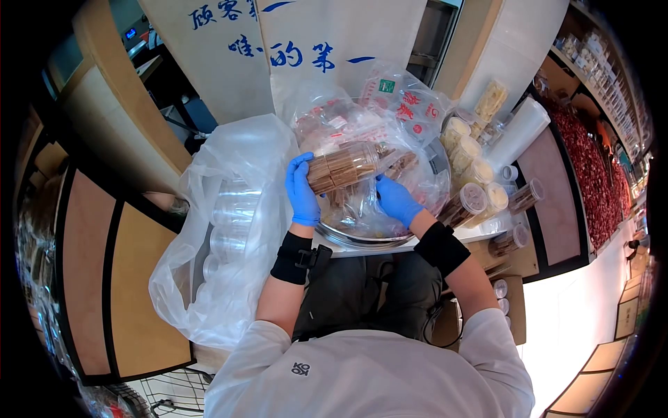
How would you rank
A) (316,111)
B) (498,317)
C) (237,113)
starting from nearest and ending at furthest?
(498,317), (316,111), (237,113)

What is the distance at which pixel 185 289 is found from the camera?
1.202 ft

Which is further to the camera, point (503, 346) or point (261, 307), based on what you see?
point (261, 307)

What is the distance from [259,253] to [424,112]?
55.6cm

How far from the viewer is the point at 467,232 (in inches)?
20.93

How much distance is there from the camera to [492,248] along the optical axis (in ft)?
1.958

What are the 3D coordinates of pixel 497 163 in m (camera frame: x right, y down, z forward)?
(0.590, -0.163, 0.620)

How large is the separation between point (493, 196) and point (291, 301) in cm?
51.6

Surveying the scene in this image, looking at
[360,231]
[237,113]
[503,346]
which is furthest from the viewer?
[237,113]

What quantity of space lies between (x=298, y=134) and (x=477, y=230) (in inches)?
23.03

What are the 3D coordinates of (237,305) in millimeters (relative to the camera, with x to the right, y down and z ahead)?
(-178, 174, 322)

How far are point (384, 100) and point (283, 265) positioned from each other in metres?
0.539

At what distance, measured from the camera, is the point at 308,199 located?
387 mm

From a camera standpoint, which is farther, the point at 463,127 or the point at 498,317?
the point at 463,127

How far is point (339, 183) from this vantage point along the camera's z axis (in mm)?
414

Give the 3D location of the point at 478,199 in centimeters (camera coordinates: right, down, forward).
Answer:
(32.1, -1.9, 41.3)

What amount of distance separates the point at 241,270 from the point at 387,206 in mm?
336

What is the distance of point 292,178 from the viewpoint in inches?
15.09

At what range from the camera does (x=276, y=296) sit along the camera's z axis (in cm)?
36.9

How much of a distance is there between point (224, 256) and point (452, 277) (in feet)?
1.773

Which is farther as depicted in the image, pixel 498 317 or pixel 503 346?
pixel 498 317

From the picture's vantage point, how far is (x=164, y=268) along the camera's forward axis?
8.37 inches

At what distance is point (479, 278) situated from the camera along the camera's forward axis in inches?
12.54
